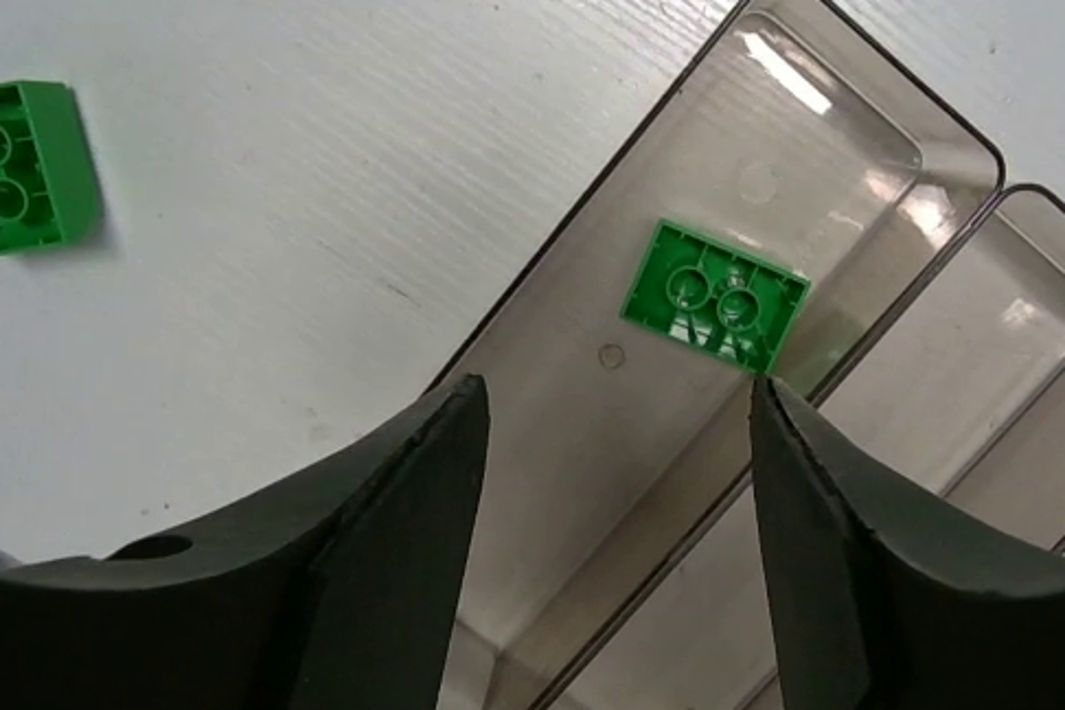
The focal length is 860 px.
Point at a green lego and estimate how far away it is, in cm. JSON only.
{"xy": [23, 167], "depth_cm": 24.6}
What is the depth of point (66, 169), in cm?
25.1
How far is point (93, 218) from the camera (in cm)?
26.0
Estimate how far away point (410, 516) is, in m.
0.102
